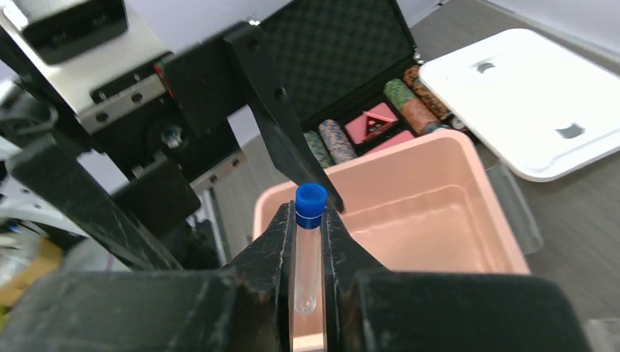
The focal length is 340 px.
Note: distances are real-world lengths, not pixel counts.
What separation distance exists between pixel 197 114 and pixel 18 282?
95.8cm

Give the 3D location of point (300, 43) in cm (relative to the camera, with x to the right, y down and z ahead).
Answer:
(-1.7, -24.0, 62.0)

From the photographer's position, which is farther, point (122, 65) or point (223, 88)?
point (223, 88)

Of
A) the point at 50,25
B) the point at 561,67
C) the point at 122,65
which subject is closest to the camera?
the point at 50,25

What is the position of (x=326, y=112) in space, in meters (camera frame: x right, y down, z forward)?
(0.033, -0.125, 0.675)

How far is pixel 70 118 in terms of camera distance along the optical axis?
192mm

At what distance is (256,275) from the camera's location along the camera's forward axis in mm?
77

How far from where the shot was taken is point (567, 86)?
501mm

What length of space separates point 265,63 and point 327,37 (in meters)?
0.466

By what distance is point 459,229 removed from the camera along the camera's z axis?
1.564 feet

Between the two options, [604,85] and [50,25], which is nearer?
[50,25]

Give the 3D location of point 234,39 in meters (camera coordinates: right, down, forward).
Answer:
(-0.041, -0.074, 0.185)

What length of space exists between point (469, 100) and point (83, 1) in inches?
20.85

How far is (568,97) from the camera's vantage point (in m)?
0.490

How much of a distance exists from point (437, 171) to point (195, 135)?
1.120 feet

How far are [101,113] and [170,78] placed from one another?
39 millimetres

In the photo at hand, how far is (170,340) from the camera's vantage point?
3.0cm

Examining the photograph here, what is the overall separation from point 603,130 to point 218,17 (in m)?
0.668

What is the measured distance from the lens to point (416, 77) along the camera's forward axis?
61.2 centimetres

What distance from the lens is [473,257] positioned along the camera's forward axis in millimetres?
449

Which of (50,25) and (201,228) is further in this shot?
(201,228)

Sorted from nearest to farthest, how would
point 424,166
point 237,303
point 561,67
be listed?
point 237,303 < point 424,166 < point 561,67

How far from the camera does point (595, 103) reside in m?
0.469
